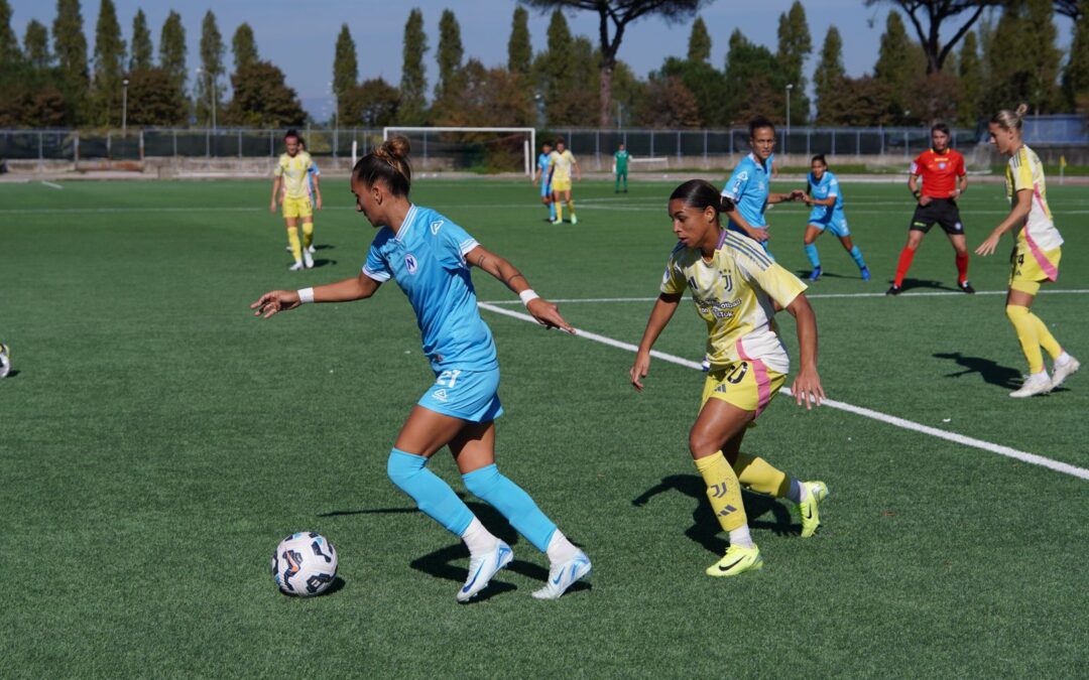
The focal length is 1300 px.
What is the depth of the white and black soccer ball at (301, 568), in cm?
551.2
